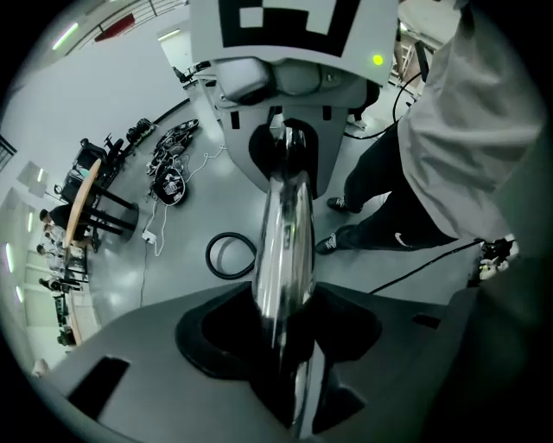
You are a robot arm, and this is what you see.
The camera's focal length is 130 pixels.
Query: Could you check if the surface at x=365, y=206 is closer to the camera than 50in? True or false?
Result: True.
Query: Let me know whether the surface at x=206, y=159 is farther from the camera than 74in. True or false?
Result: False.
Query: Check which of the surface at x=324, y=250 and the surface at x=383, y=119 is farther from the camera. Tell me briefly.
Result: It's the surface at x=383, y=119.
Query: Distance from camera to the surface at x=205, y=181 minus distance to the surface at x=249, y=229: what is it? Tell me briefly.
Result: 8.4in farther.
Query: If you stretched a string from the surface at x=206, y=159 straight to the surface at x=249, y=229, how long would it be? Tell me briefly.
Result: Around 39.9in, point to point.
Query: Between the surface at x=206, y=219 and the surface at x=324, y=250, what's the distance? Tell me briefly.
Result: Looks like 39.3in.
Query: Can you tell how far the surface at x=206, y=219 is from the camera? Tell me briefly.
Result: It's about 42.1in away.
